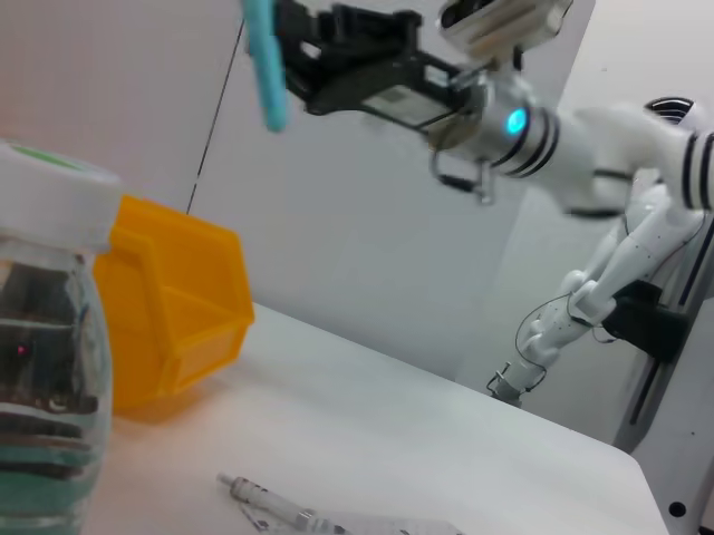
So which is further, the bottle located at (45,369) or the pen located at (269,507)?
the pen
Which of the point at (221,327) and the point at (515,427) is at the front, depth-wise?
the point at (221,327)
Which is the far one, the point at (347,434) or the point at (304,181)?
the point at (304,181)
Camera-to-point at (425,404) range?
about 673 mm
